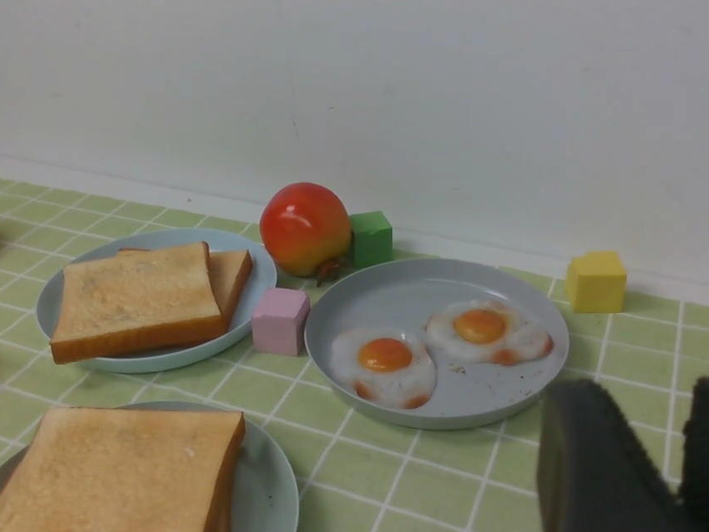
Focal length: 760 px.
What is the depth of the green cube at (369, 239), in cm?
66.5
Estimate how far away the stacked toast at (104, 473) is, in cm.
40.1
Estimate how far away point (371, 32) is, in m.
0.624
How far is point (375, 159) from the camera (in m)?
0.683
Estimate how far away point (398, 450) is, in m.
0.468
